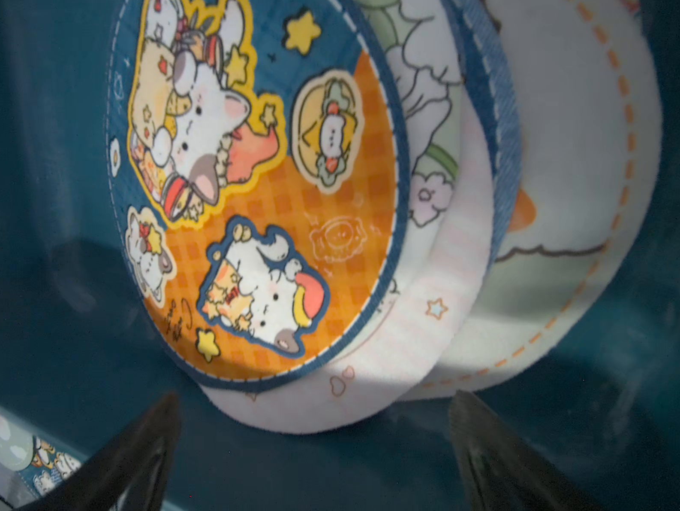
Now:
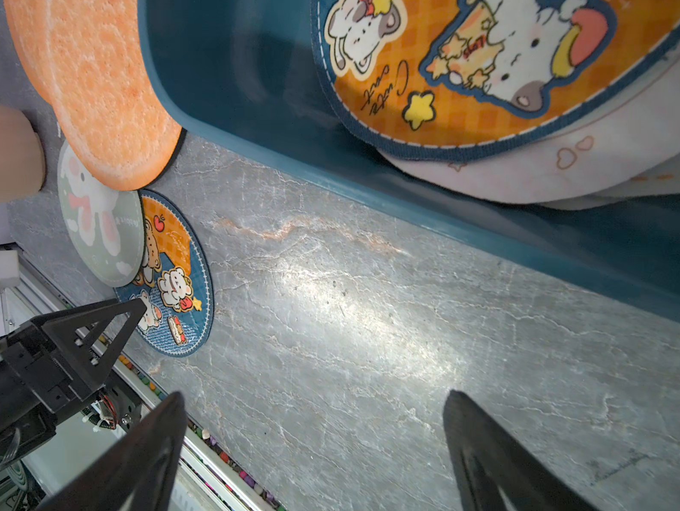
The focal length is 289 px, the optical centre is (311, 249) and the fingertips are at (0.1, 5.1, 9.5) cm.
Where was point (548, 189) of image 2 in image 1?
[330, 416]
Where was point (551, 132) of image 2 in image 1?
[315, 368]
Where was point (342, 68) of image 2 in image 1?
[145, 291]
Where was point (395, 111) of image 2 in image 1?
[190, 343]
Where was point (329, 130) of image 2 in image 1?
[152, 341]
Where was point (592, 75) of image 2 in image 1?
[327, 326]
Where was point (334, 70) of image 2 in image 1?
[140, 289]
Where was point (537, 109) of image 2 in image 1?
[296, 351]
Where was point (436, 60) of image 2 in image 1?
[207, 303]
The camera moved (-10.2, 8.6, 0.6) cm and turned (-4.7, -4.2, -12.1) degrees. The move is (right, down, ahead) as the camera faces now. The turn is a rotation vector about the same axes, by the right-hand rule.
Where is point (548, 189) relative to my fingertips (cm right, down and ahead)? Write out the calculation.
Match in image 1: (330, 416)
Lens distortion: small
Without the rotation = (330, 416) rotated by (4.7, 4.2, 12.1) degrees = (318, 389)
Disparity in x = 318 - 548 = -230 px
Pixels from centre = 318 - 311 = 7 px
Depth = (focal length * move right - pixels from centre * move ahead) / disparity = (289 * (-10.2) - 7 * 0.6) / (-230) = (-2947.8 - 4.2) / (-230) = -2952 / (-230) = 12.8 cm
Right of the camera: about 10.5 cm
Down from the camera: about -2.5 cm
Offset = (right, down, depth) - fingertips = (10.5, -2.5, 12.8) - (0.1, 5.1, 9.5) = (10.4, -7.6, 3.3) cm
Between the fingers? no
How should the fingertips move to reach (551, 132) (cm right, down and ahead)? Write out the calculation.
Match in image 1: (315, 368)
Lens distortion: small
Without the rotation = (315, 368) rotated by (4.7, 4.2, 12.1) degrees = (314, 342)
Disparity in x = 314 - 551 = -237 px
Pixels from centre = 314 - 311 = 3 px
Depth = (focal length * move right - pixels from centre * move ahead) / disparity = (289 * (-10.2) - 3 * 0.6) / (-237) = (-2947.8 - 1.8) / (-237) = -2949.6 / (-237) = 12.4 cm
Right of the camera: about 10.3 cm
Down from the camera: about -4.7 cm
Offset = (right, down, depth) - fingertips = (10.3, -4.7, 12.4) - (0.1, 5.1, 9.5) = (10.2, -9.8, 2.9) cm
Between the fingers? no
